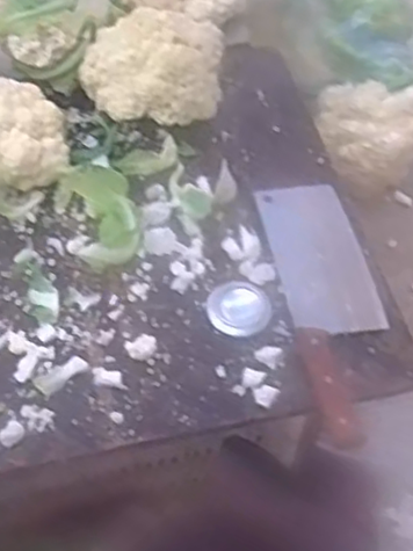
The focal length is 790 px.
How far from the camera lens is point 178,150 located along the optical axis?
3.011ft

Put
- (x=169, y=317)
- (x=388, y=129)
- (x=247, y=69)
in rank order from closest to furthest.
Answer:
(x=169, y=317) < (x=247, y=69) < (x=388, y=129)

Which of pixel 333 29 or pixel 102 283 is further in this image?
pixel 333 29

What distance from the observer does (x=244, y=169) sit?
90.8 centimetres

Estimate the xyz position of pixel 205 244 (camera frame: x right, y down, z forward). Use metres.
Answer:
(-0.001, -0.033, 0.832)

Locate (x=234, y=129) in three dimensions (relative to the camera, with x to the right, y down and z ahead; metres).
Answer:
(0.033, -0.175, 0.948)

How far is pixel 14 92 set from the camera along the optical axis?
832 mm

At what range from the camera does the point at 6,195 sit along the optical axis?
854 millimetres

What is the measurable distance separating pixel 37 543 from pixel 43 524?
0.022m

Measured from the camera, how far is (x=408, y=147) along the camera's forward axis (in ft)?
3.862

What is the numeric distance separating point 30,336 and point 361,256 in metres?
0.348

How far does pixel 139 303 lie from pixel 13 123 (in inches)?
9.10

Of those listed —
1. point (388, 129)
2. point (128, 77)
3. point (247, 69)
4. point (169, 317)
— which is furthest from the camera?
point (388, 129)

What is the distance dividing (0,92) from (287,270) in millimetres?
354

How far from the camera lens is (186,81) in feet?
2.848

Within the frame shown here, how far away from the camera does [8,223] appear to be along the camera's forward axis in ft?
2.771

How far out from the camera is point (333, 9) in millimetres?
1114

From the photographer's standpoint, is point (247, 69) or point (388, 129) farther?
point (388, 129)

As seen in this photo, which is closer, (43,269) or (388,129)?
(43,269)

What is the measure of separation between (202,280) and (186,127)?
0.208m

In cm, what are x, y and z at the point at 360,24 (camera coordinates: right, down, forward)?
(21.4, -35.0, 112.5)

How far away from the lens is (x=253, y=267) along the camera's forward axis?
814 millimetres

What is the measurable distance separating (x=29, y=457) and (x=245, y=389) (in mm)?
208
